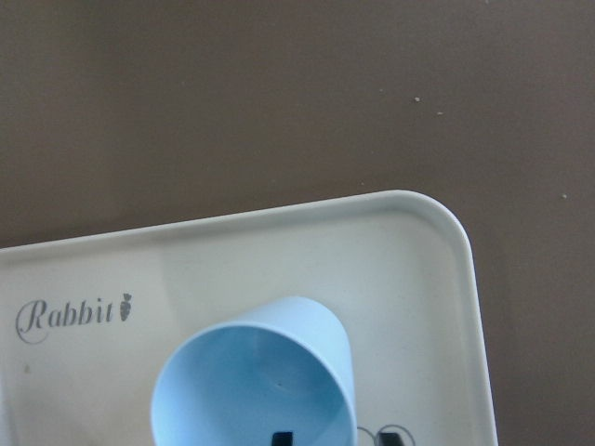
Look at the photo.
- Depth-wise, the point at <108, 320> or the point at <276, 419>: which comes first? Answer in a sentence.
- I'd say the point at <276, 419>.
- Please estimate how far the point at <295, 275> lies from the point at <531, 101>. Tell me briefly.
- About 0.144 metres.
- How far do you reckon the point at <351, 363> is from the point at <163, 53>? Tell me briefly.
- About 0.200 metres.
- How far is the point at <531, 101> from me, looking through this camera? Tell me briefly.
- 0.203 metres.
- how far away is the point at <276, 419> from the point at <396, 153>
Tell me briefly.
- approx 0.149 metres
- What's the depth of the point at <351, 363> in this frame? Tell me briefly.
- Looks like 0.223 metres.
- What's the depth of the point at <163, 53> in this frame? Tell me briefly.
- Close to 0.244 metres.
